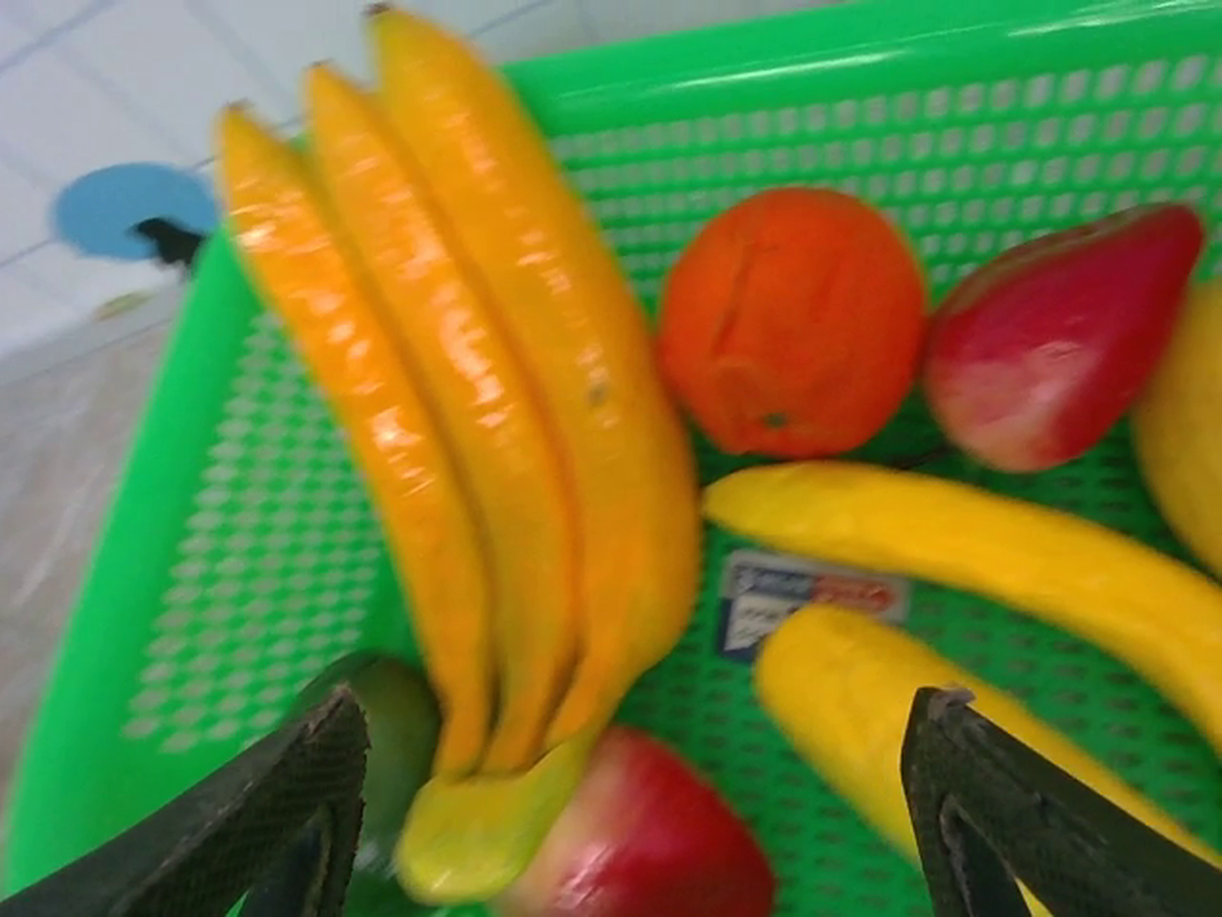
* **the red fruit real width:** 0.047 m.
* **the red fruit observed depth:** 0.174 m.
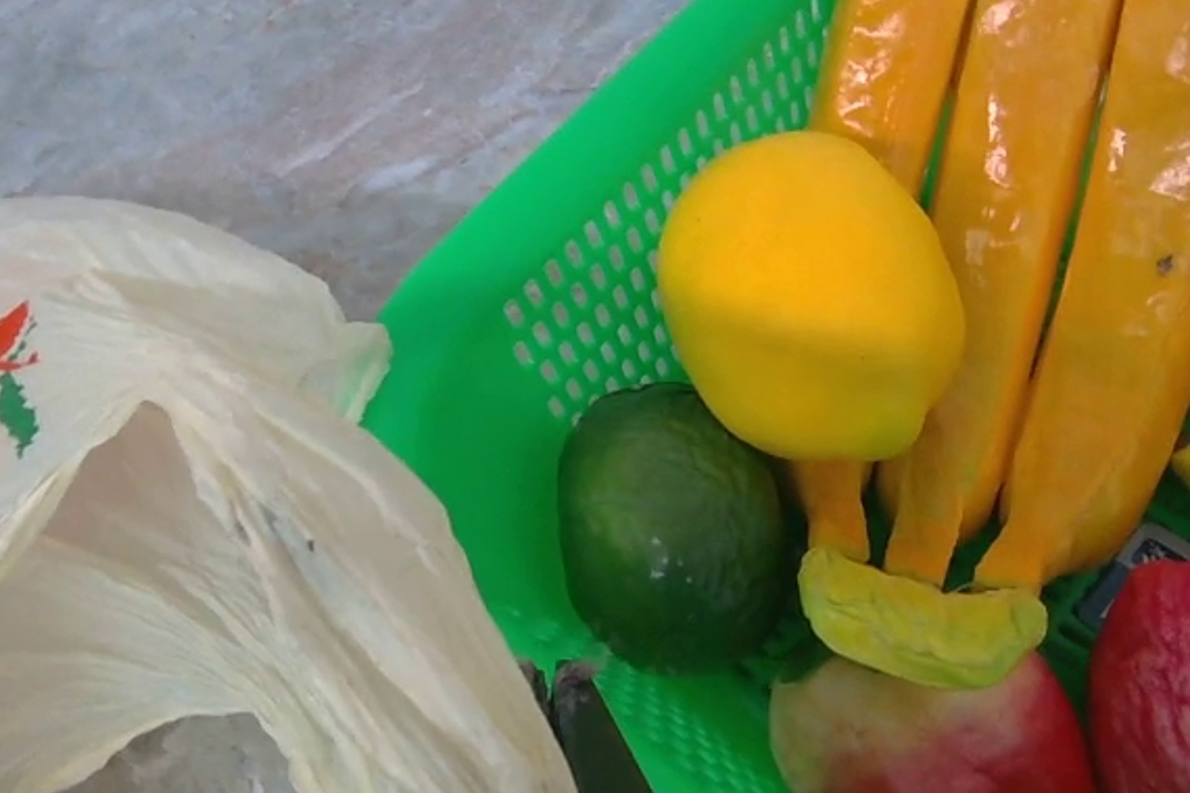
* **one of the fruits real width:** 0.060 m.
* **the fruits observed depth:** 0.169 m.
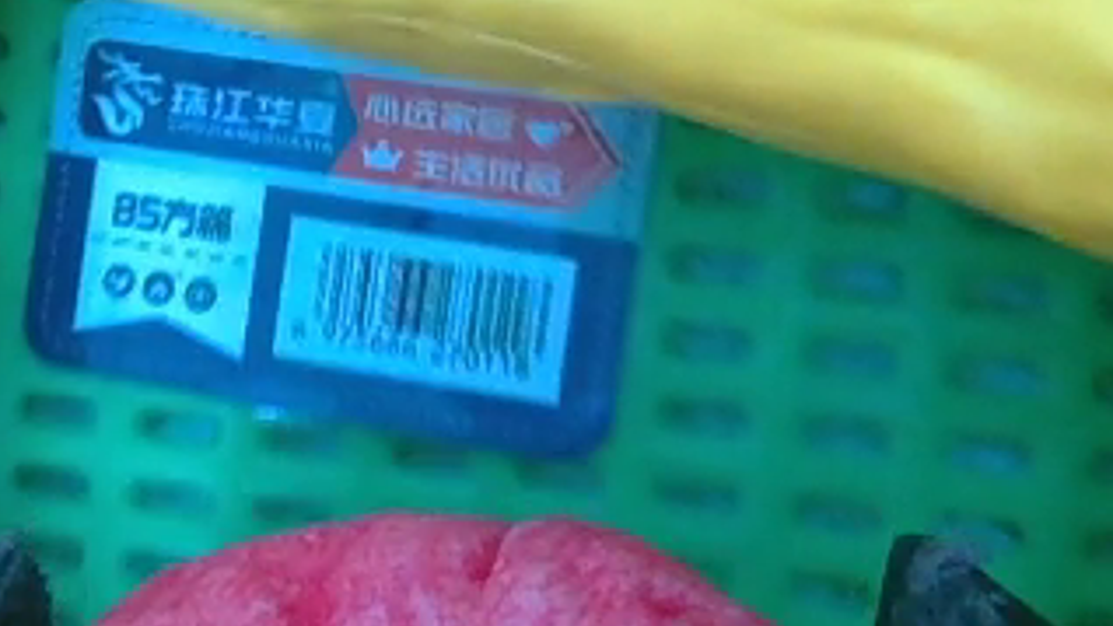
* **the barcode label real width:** 0.013 m.
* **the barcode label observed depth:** 0.122 m.
